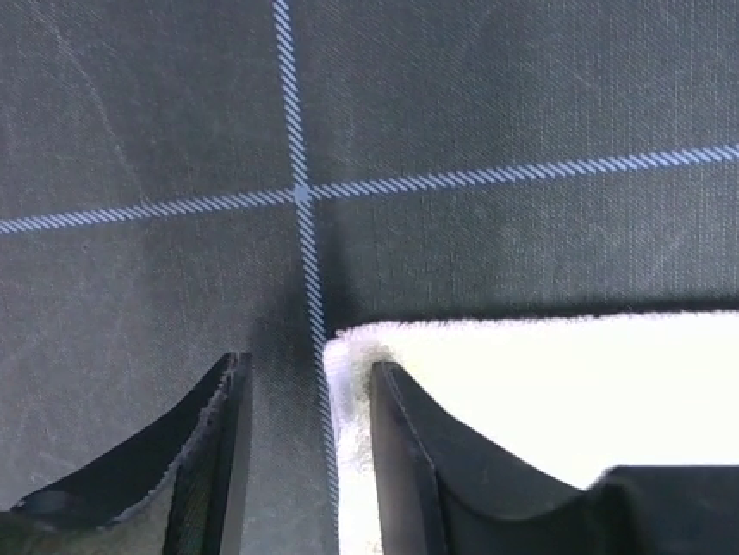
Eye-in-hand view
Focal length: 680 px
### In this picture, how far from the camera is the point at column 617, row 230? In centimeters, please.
Roughly 14.5 centimeters.

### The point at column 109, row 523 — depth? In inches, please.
2.3 inches.

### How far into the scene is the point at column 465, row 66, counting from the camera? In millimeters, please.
About 139 millimeters.

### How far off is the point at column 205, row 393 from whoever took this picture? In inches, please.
I'd say 4.7 inches.

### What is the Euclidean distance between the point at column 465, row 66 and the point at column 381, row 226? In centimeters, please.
Around 3.7 centimeters, point to point.

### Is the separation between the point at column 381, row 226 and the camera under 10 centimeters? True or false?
False.

